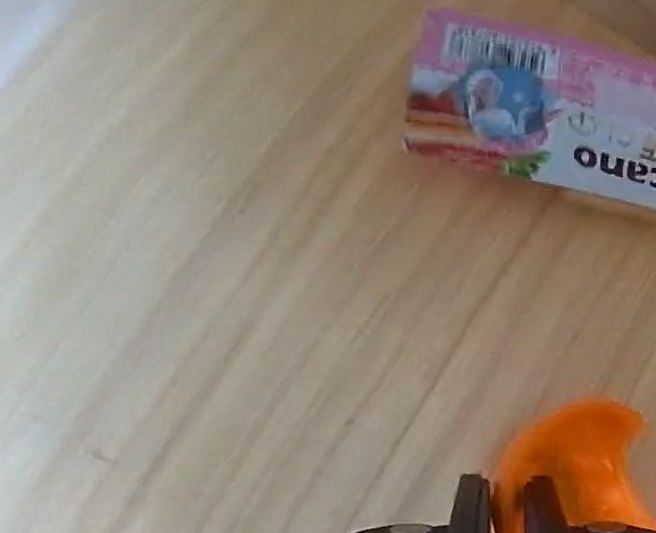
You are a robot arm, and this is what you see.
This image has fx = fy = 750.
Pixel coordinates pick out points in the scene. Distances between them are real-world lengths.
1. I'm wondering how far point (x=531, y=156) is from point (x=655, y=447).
8.1 centimetres
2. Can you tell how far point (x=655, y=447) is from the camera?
17.6 centimetres
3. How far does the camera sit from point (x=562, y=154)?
17.1 centimetres
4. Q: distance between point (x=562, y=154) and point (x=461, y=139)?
2.4 centimetres
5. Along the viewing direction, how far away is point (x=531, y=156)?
17.1 centimetres
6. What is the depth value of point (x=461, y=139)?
17.1 centimetres
